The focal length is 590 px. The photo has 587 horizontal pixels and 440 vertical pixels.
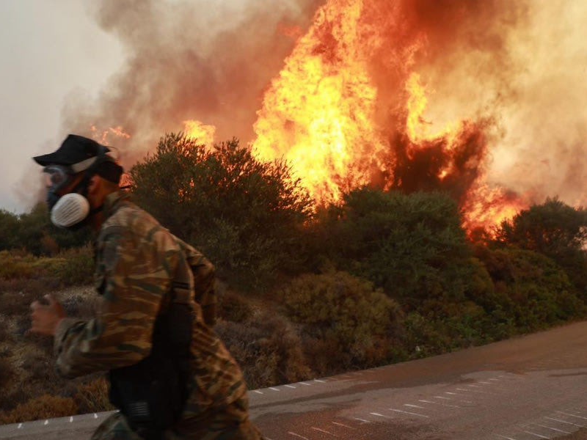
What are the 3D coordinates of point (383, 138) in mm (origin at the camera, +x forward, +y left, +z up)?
(26885, -4064, 3700)

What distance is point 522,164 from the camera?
39695 millimetres

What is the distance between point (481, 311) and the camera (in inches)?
670

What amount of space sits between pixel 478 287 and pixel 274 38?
18354mm

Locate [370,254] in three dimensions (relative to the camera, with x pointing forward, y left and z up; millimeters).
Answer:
(17553, -2285, -1007)

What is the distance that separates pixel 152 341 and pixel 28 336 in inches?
375

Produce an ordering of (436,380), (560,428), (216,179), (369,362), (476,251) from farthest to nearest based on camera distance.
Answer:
(476,251) → (216,179) → (369,362) → (436,380) → (560,428)

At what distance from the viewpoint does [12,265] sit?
14.7 meters

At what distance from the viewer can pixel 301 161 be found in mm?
24282

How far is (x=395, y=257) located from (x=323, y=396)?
8897 millimetres

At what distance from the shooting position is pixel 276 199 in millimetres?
16436

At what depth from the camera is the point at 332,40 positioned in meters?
26.8

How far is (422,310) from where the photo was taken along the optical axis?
16.2m

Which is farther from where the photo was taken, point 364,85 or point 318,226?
point 364,85

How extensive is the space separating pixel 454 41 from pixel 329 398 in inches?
1039

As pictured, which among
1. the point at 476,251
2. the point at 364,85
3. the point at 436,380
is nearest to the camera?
the point at 436,380

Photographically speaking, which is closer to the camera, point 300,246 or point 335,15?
point 300,246

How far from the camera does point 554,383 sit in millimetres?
8322

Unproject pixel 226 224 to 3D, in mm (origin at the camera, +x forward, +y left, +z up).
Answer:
(14965, 1692, -120)

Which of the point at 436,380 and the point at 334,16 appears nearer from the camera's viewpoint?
the point at 436,380

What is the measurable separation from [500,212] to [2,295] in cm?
2614

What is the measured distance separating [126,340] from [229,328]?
9.58 metres

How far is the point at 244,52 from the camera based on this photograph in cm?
3293
